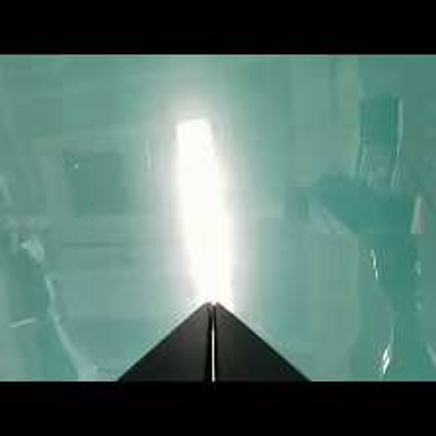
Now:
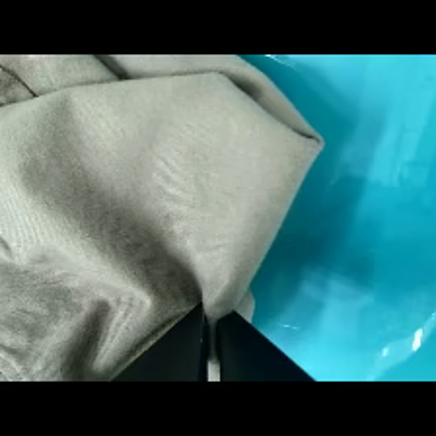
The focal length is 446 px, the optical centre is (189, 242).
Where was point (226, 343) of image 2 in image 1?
on the gripper
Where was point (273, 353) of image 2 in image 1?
on the gripper
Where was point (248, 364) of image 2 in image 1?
on the gripper
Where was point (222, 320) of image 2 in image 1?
on the gripper
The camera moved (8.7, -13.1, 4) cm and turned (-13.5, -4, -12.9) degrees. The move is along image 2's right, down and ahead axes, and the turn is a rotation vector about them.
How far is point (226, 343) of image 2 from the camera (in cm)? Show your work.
In image 1: it moves with the camera, so can't triangulate
Depth by eye: about 13.1 cm
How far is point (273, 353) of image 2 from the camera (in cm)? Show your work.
In image 1: it moves with the camera, so can't triangulate
Depth by eye: about 12.0 cm
